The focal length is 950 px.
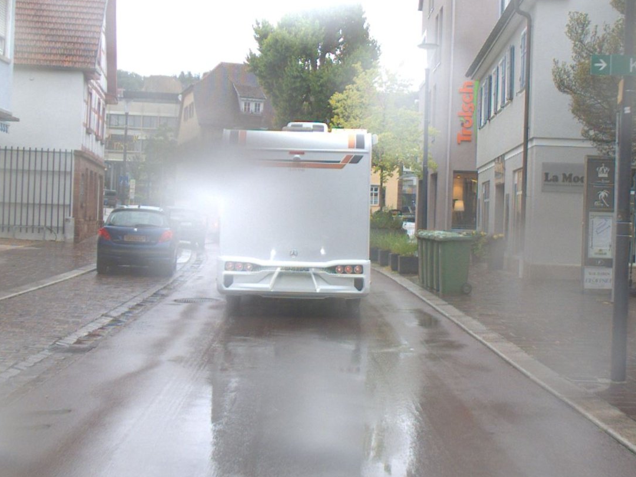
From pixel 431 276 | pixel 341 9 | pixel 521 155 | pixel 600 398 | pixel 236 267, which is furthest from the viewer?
pixel 341 9

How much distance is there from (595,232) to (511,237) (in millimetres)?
6784

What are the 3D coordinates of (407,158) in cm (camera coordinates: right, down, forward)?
(281, -242, 2985)

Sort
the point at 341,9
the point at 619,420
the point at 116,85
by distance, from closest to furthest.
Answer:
1. the point at 619,420
2. the point at 341,9
3. the point at 116,85

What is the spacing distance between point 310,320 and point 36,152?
20.6 meters

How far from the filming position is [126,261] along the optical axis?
70.6 ft

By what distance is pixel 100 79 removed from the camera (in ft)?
114

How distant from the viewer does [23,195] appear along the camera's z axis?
33.0m

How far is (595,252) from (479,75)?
15136 mm

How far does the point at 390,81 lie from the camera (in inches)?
1200

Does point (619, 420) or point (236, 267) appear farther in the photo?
point (236, 267)

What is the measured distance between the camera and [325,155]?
536 inches

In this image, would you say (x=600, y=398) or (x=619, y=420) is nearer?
(x=619, y=420)

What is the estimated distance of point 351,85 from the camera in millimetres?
30868

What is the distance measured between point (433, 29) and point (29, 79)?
18.6 m

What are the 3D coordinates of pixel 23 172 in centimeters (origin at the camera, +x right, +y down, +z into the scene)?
(-1021, -220, 3297)

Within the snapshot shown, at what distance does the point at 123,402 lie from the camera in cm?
752

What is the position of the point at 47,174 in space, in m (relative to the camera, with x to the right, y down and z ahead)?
(-9.39, -2.12, 33.12)

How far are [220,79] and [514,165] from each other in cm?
5709

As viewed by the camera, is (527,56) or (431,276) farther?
(527,56)

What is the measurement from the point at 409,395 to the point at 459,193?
40.3m

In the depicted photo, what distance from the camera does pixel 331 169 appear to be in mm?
13612

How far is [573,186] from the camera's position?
21.5 metres
